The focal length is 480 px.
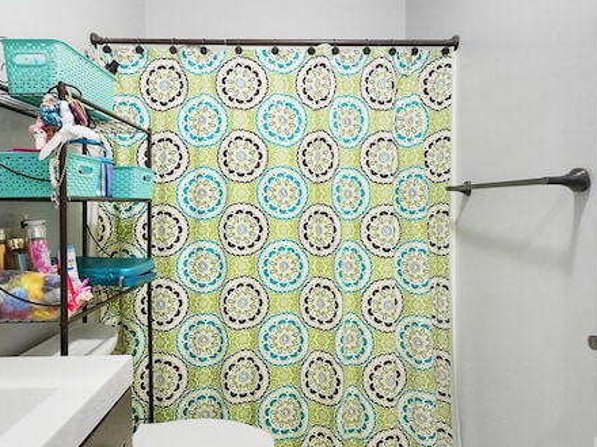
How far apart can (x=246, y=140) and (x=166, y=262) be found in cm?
57

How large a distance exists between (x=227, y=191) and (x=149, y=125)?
15.5 inches

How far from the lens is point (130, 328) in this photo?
6.13ft

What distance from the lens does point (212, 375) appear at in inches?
75.5

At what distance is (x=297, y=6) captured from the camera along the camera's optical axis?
8.47ft

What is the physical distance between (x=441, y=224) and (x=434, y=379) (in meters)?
0.63

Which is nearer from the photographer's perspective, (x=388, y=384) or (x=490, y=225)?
(x=490, y=225)

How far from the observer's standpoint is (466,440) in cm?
187

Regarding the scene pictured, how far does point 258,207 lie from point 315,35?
1.21 meters

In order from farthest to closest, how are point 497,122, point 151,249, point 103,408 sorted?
point 151,249 → point 497,122 → point 103,408

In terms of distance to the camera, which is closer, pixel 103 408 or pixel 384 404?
pixel 103 408

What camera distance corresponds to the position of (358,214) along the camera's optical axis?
1.89 m

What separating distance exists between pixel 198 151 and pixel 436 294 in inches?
43.8

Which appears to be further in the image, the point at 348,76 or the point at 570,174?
the point at 348,76

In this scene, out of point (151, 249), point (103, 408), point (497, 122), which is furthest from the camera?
point (151, 249)

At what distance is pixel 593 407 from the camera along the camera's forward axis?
110cm

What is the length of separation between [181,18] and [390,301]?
6.12 feet

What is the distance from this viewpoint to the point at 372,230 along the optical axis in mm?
1898

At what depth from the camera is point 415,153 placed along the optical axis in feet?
6.24

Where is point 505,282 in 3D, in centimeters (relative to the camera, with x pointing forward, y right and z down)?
(153, 66, 19)

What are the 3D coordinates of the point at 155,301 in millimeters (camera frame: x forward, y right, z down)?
(1880, -563, 307)

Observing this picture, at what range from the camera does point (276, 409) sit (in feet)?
6.30

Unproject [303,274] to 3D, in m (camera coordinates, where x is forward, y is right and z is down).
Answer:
(1.90, 0.02, 0.20)
